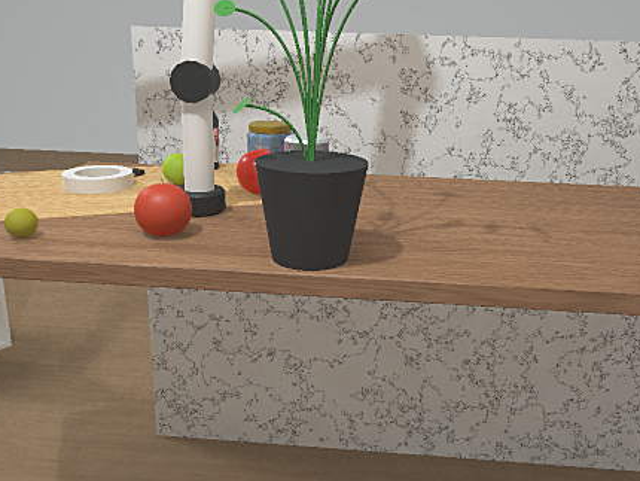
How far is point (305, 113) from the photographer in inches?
28.90

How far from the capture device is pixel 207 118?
0.919 meters

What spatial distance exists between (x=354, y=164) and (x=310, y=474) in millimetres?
1208

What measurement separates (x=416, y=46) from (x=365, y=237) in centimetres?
74.3

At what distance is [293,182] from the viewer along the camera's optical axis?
699mm

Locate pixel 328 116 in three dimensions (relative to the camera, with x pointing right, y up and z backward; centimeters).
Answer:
(2.0, 30.0, -151.9)

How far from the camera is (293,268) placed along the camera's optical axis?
0.752 metres

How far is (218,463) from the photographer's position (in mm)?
1748

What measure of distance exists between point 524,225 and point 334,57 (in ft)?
2.376

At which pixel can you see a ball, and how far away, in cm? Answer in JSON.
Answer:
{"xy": [21, 222], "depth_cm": 82.0}

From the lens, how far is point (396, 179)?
121.6 cm

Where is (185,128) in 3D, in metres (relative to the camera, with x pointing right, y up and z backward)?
(-0.196, 0.163, -0.920)

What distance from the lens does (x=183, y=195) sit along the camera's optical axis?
2.766 ft

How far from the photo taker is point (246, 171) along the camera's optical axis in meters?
1.042

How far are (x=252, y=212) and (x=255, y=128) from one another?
243mm
